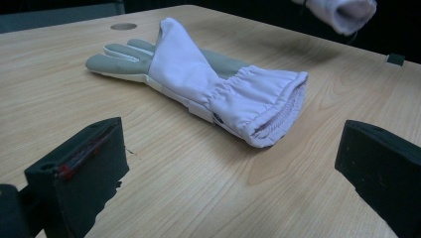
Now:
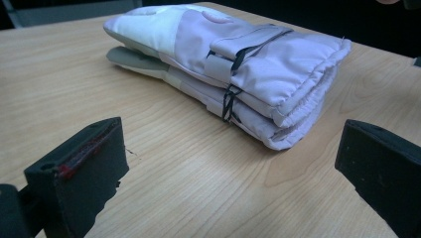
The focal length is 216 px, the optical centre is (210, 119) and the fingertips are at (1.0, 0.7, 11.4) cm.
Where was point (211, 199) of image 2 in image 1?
[195, 201]
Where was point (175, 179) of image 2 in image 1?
[164, 179]
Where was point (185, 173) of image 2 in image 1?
[172, 172]
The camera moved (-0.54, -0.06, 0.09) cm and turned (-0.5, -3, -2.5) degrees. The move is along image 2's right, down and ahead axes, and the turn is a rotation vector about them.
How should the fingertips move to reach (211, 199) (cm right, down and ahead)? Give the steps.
Match in image 1: (195, 201)
Lens distortion: small
Corrected for the turn = (195, 201) rotated by (0.5, 3, 2.5) degrees = (203, 198)
Shift in x = 203 − 211 = -8 px, too small to triangulate
Depth by eye ≈ 13.7 cm
Right of the camera = (x − centre x) × depth ÷ focal length = (211 − 210) × 13.7 ÷ 216 = 0.1 cm
Down from the camera = (y − centre y) × depth ÷ focal length = (199 − 119) × 13.7 ÷ 216 = 5.1 cm
From the fingertips = (right, down, depth) − fingertips = (0.1, 5.1, 13.7) − (1.0, 0.7, 11.4) = (-0.9, 4.4, 2.3) cm
Would closing now pinch that exact spot? no
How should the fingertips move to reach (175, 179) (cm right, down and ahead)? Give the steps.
Match in image 1: (164, 179)
Lens distortion: small
Corrected for the turn = (164, 179) rotated by (0.5, 3, 2.5) degrees = (173, 175)
Shift in y = 175 − 179 = -4 px, too small to triangulate
Depth by eye ≈ 14.7 cm
Right of the camera = (x − centre x) × depth ÷ focal length = (175 − 210) × 14.7 ÷ 216 = -2.4 cm
Down from the camera = (y − centre y) × depth ÷ focal length = (179 − 119) × 14.7 ÷ 216 = 4.1 cm
From the fingertips = (right, down, depth) − fingertips = (-2.4, 4.1, 14.7) − (1.0, 0.7, 11.4) = (-3.4, 3.4, 3.3) cm
Would closing now pinch that exact spot? no
